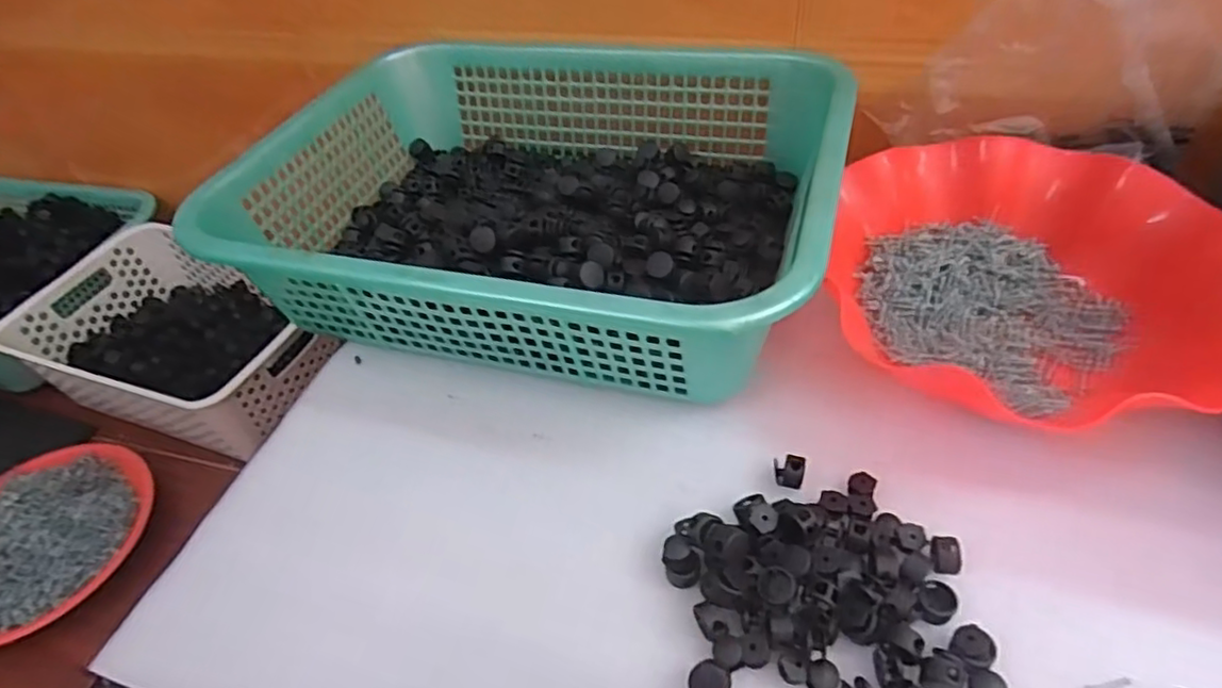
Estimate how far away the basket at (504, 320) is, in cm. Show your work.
Edge pixels: (197, 187), (816, 290)
Physical span: about 43.0 cm
Span in the image = sqrt((816 - 197)^2 + (290 - 187)^2) = 628 px
Focal length: about 690 px
Depth = focal length * physical span / span in the image = 690 * 43.0 / 628 = 47.2 cm
